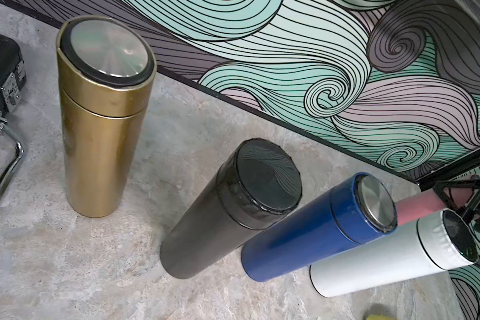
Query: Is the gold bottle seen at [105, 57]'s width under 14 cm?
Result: Yes
